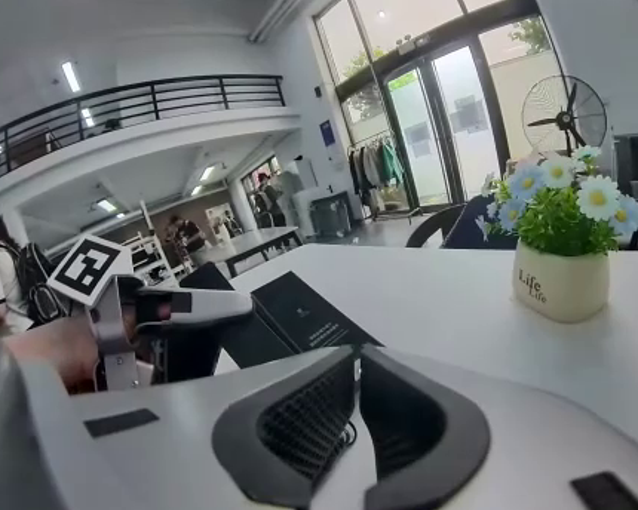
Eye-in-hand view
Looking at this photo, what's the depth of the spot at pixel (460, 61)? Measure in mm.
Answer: 1991 mm.
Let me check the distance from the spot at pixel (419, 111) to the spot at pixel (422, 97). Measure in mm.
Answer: 232 mm.
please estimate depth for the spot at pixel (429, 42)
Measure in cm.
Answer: 208 cm.
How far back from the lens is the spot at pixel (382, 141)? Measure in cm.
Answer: 302 cm.
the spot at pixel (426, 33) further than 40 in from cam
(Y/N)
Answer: Y.
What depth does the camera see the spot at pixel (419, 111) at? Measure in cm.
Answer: 278 cm.
